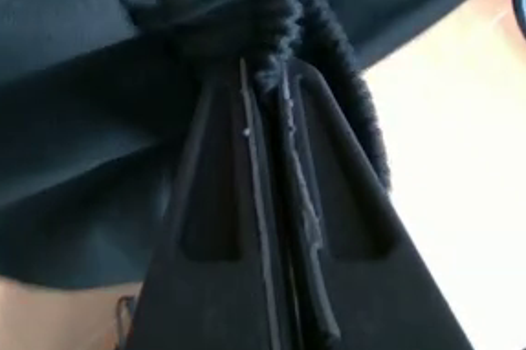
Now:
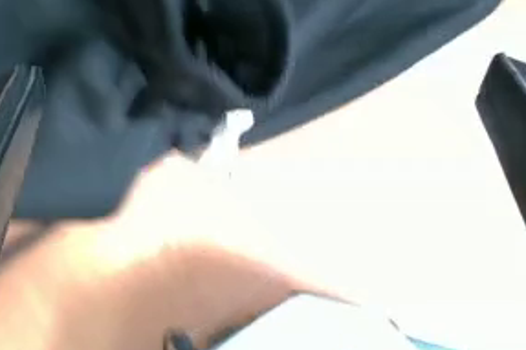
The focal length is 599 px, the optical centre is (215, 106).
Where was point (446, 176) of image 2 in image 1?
[397, 138]
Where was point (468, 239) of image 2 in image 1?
[414, 199]
